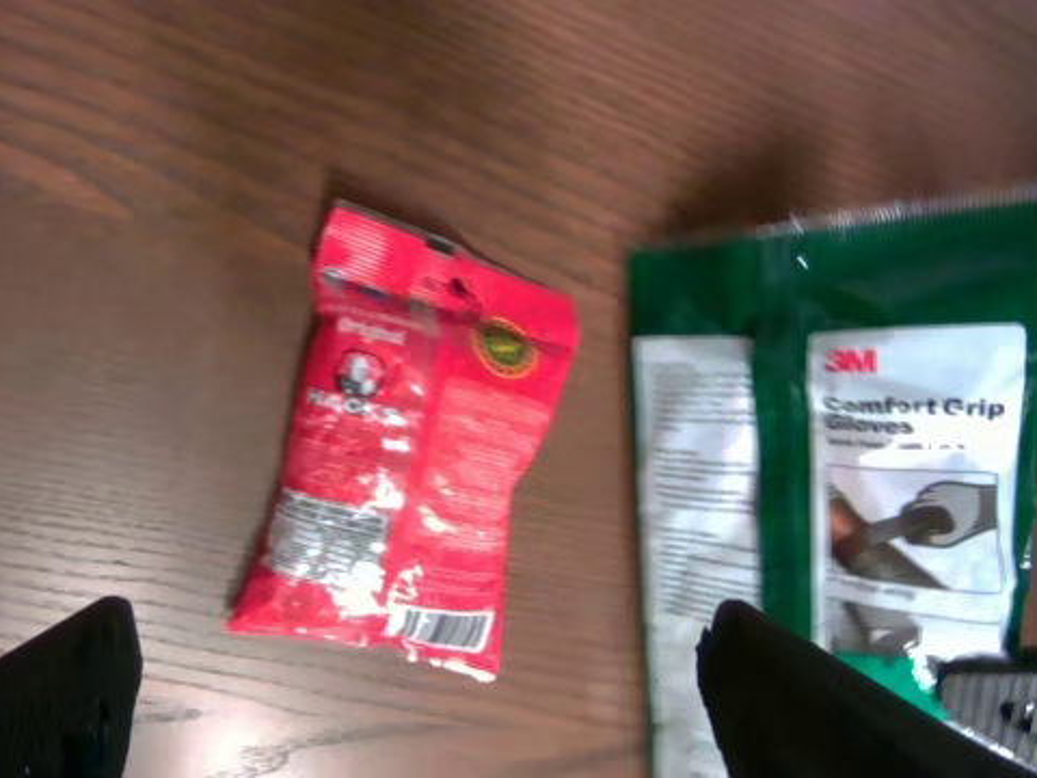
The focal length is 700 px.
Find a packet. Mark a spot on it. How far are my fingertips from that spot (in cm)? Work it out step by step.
Where the fingertips would meet: at (408, 638), depth ≈ 9.5 cm
Packet: at (446, 338), depth ≈ 26.5 cm
Ahead = object depth - fingertip depth = 26.5 - 9.5 = 17.0 cm
Right of the fingertips ≈ 1.3 cm
Down from the fingertips ≈ -5.3 cm
Straight-line distance = √(ahead² + right² + down²) = √(17.0² + 1.3² + (-5.3)²) = 17.9 cm
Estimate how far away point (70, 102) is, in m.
0.25
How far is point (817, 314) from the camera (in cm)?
25.1
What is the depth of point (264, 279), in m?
0.27
